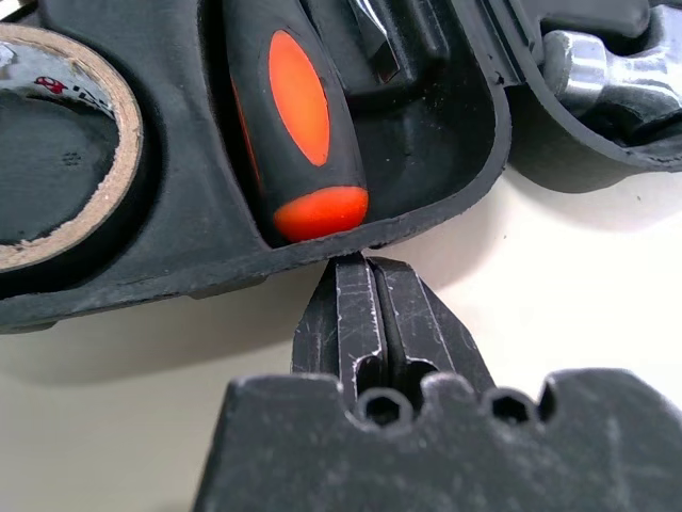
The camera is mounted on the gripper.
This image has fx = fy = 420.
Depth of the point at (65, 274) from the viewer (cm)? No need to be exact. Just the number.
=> 8
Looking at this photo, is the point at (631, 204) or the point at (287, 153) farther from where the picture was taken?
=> point at (631, 204)
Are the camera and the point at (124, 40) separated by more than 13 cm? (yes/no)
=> No
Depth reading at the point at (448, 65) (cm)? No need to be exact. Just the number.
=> 11
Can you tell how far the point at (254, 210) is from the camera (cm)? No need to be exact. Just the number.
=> 9
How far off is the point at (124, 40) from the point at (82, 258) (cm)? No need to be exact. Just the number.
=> 5
